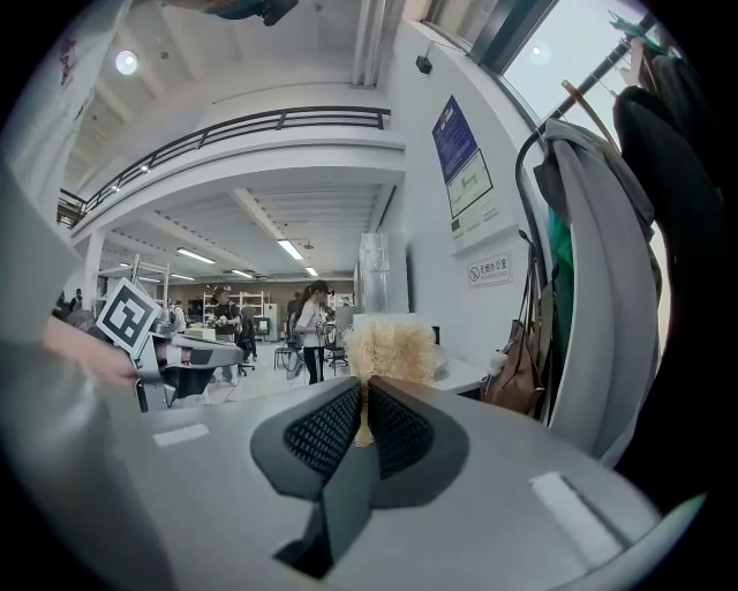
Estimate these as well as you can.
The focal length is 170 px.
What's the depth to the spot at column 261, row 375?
2.87 metres

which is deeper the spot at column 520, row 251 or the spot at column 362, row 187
the spot at column 362, row 187

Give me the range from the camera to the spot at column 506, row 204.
0.48 metres

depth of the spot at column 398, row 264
1.41 metres

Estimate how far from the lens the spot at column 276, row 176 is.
1.43 metres

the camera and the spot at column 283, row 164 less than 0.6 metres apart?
no

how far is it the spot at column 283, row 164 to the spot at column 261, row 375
3.47 metres

